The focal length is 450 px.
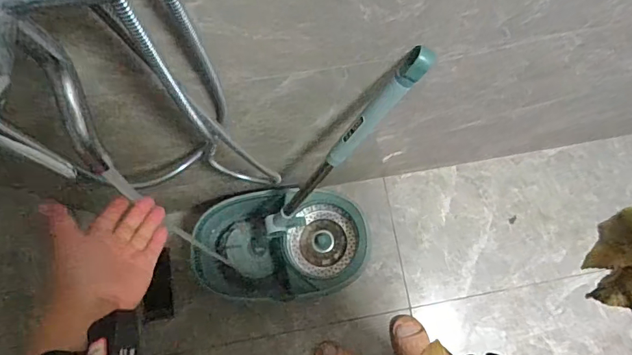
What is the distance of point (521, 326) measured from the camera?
124.7cm

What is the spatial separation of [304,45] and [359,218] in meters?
0.630

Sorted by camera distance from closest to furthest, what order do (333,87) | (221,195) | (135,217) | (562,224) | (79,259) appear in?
(79,259)
(135,217)
(333,87)
(221,195)
(562,224)

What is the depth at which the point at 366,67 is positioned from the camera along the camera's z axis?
651 mm

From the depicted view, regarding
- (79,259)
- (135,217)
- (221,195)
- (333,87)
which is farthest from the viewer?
(221,195)

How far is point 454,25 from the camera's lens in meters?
0.569

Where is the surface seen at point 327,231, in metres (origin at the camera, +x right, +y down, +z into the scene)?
(0.030, 0.140, 1.173)

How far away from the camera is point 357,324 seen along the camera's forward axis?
126.9 cm

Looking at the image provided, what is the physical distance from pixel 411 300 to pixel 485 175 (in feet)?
1.433

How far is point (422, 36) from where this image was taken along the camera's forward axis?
1.920ft

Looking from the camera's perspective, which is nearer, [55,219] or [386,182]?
[55,219]

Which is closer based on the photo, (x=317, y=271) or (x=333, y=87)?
(x=333, y=87)

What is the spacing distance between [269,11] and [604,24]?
0.495m

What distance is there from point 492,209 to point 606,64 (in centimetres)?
62.4

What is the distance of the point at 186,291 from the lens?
50.17 inches

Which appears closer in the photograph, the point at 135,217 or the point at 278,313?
the point at 135,217

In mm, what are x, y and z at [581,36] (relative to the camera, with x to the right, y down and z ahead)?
(406, -215, 656)

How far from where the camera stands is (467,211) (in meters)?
1.327

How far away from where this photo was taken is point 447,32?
582mm

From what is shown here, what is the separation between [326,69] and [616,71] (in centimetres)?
60.2

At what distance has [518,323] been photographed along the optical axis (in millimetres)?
1250

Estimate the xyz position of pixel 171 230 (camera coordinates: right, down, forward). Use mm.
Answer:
(-386, 141, 1246)

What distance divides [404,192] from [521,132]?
38.2 cm
